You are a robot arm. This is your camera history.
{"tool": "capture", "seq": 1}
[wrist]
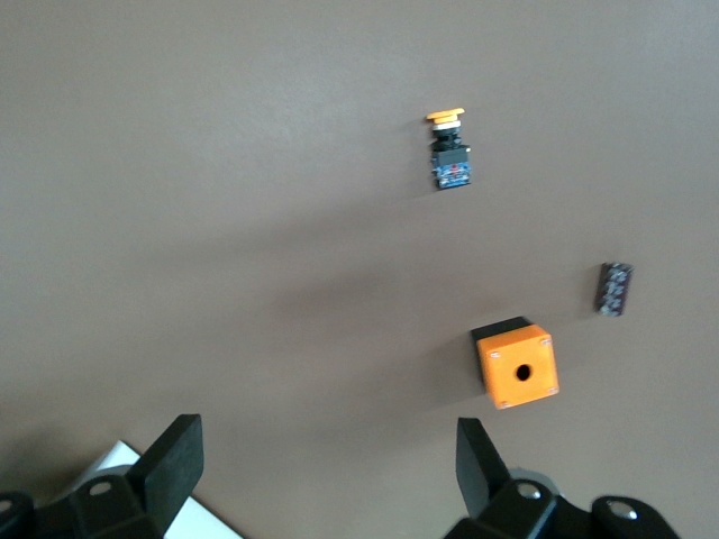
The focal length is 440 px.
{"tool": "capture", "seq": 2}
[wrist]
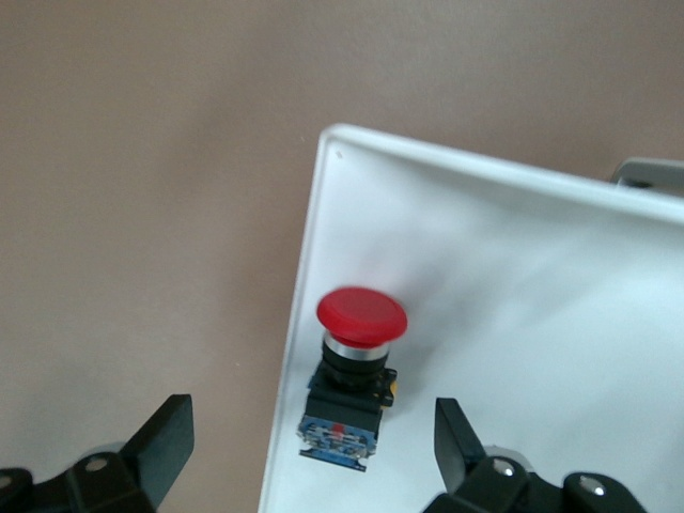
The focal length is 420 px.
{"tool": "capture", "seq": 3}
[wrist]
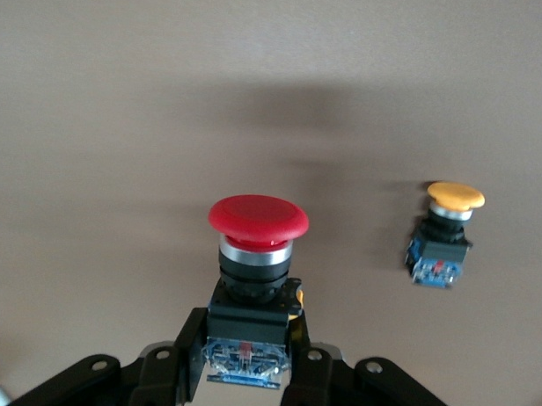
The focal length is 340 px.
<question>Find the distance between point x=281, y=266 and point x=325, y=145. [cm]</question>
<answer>Roughly 15.5 centimetres</answer>
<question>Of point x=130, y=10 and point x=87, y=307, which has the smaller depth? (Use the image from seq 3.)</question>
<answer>Point x=130, y=10</answer>
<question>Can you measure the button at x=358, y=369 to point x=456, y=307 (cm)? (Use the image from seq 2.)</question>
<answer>Roughly 5.3 centimetres</answer>
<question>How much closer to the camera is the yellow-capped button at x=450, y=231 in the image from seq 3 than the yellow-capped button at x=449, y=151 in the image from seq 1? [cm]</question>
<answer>20.2 centimetres</answer>
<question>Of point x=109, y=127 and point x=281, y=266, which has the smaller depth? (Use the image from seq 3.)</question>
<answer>Point x=281, y=266</answer>
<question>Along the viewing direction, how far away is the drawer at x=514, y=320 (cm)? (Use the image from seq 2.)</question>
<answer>Roughly 18.6 centimetres</answer>
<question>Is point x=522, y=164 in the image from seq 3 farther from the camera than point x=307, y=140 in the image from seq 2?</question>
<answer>No</answer>
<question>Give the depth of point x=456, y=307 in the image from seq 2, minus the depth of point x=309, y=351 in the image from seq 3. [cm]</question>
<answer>7.2 centimetres</answer>
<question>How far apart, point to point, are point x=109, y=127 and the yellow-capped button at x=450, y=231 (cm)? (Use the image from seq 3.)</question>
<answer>Roughly 28.4 centimetres</answer>
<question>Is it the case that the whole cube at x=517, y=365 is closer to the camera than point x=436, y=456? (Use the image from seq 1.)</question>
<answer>Yes</answer>
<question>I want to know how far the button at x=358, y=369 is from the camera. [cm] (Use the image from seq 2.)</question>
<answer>Roughly 18.4 centimetres</answer>
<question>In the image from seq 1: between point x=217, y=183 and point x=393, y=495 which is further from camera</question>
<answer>Point x=393, y=495</answer>
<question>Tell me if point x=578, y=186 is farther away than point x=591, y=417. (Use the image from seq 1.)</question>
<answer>No</answer>
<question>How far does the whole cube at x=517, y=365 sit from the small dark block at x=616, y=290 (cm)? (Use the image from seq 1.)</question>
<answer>Roughly 15.8 centimetres</answer>
